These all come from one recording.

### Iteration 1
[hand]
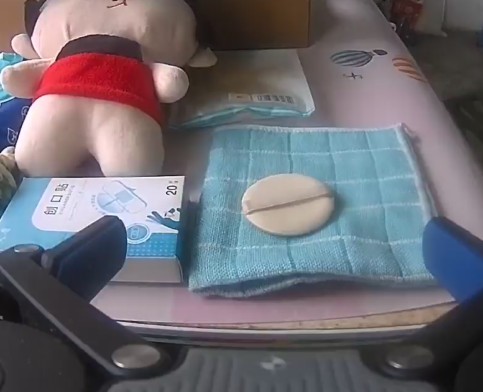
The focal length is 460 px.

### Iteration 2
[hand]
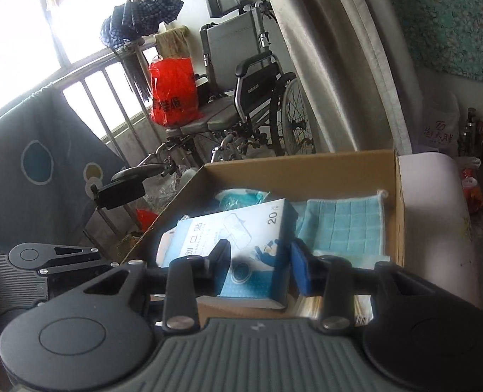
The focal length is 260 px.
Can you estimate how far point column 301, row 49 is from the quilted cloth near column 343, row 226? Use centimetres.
distance from the quilted cloth near column 343, row 226 to point column 301, row 49 is roughly 57.1 centimeters

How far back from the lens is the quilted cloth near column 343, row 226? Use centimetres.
Measured from the camera, the quilted cloth near column 343, row 226 is 41.2 centimeters away.

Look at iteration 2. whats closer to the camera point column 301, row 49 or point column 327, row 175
Comparing how far point column 301, row 49 and point column 327, row 175 are from the camera, the nearer is point column 327, row 175.

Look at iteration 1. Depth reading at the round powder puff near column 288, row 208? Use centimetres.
Looking through the camera, the round powder puff near column 288, row 208 is about 25.1 centimeters away.

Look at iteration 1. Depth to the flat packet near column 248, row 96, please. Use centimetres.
The flat packet near column 248, row 96 appears at a camera distance of 35.1 centimeters.

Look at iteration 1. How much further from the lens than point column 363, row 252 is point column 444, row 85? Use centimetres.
With point column 363, row 252 set to zero depth, point column 444, row 85 sits at 118.5 centimeters.

